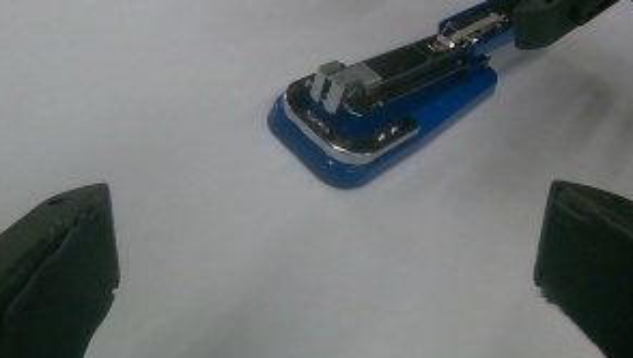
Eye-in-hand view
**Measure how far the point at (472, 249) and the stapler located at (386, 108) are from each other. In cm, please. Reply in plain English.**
Going straight from the point at (472, 249) to the stapler located at (386, 108) covers 7.1 cm.

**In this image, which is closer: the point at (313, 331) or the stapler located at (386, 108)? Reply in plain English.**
The point at (313, 331) and the stapler located at (386, 108) differ in depth, and the closer of them is the point at (313, 331).

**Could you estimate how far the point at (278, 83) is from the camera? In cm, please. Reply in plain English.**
In this image, the depth of the point at (278, 83) is roughly 24.0 cm.

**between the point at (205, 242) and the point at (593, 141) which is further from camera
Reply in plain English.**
Of the point at (205, 242) and the point at (593, 141), the more remote from the camera is the point at (593, 141).

